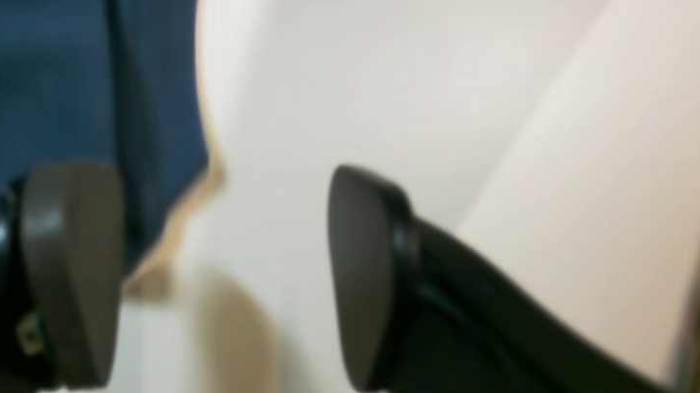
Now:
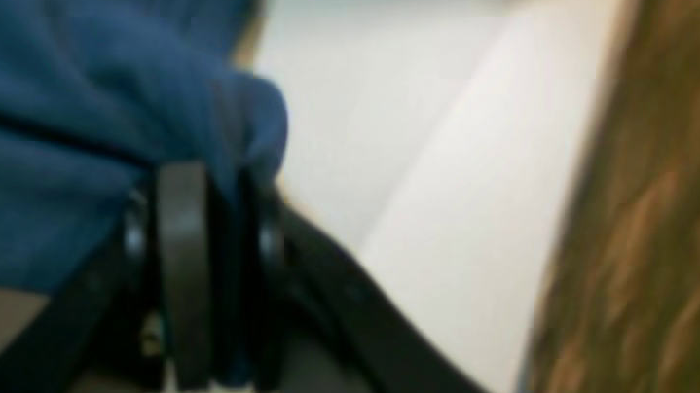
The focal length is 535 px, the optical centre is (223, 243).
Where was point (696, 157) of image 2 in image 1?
out of view
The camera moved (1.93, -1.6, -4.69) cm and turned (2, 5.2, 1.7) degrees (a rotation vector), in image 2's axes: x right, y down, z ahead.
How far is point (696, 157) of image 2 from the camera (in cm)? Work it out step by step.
Same point in image 1: out of view, so can't triangulate
Estimated depth ≈ 36.7 cm
